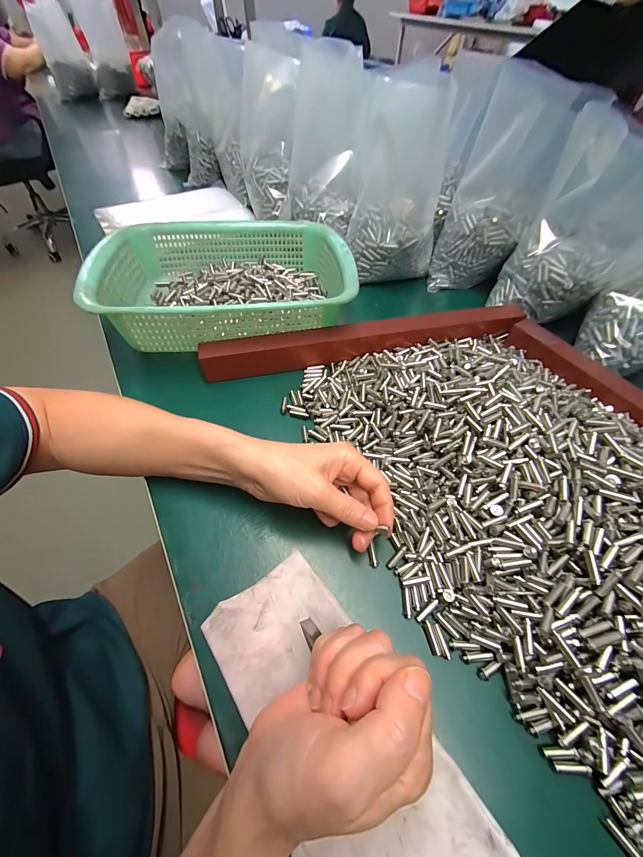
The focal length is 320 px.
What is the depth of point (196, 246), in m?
0.365
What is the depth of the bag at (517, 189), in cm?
42.1
